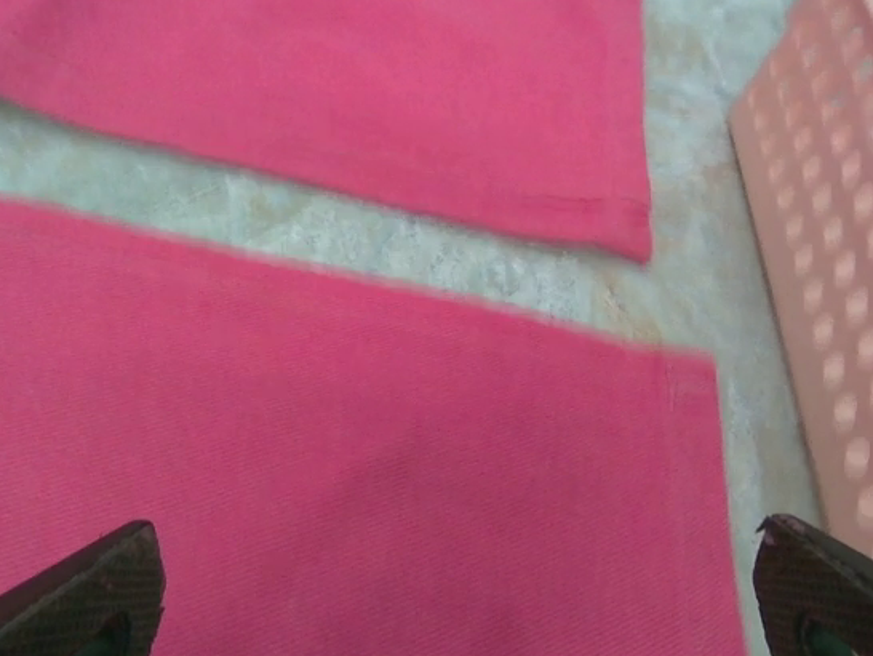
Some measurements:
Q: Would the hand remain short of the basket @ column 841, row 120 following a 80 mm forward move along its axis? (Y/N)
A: Y.
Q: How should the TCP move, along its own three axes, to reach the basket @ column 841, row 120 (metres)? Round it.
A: Right: 0.14 m; up: 0.04 m; forward: 0.16 m.
